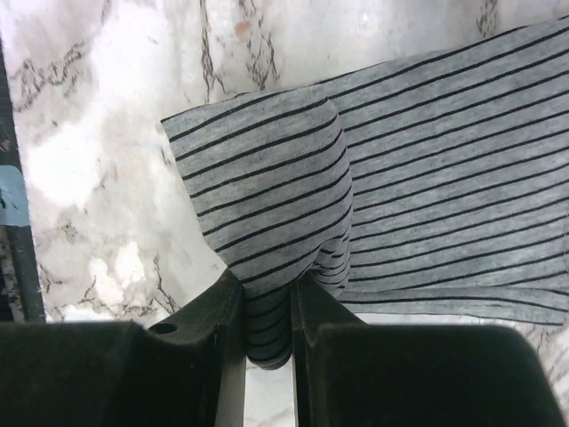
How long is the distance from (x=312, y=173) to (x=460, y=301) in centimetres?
8.9

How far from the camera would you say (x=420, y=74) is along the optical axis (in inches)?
4.60

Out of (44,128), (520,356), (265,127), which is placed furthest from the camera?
(44,128)

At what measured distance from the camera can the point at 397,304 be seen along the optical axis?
5.81 inches

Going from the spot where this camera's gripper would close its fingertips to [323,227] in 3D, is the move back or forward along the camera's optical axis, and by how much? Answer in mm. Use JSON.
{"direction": "back", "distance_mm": 42}

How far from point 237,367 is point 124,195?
9.8cm

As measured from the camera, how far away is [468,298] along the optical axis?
5.58 inches

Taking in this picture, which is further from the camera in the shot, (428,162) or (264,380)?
(264,380)

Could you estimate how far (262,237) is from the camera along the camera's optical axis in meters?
0.10

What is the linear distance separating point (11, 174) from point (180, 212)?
9.3cm

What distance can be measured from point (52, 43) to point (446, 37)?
14.2cm

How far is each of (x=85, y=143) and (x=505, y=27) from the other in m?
0.16

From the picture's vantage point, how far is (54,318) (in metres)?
0.18

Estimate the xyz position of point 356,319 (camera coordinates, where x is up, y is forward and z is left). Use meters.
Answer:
(-0.024, 0.079, -0.016)

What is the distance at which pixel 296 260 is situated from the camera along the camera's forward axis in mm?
107

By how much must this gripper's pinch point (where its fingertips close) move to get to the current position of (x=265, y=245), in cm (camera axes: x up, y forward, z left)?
(1.0, -4.4, 0.0)

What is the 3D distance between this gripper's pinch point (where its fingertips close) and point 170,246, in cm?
4.9

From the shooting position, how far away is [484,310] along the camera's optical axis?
0.14 metres

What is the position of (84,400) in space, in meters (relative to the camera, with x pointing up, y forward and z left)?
(-0.016, 0.030, 0.018)

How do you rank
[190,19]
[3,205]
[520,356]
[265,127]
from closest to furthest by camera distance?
[520,356], [265,127], [190,19], [3,205]

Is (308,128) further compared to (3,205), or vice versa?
(3,205)

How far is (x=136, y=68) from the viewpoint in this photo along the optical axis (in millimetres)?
129

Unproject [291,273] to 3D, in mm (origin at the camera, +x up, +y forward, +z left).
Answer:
(-18, 108, -1)

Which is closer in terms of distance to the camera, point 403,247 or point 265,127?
point 265,127

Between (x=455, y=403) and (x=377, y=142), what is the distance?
0.10 metres

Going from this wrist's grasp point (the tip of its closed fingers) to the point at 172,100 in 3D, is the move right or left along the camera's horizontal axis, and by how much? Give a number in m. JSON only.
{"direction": "left", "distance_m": 0.038}

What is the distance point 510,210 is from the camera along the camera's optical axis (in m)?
0.13
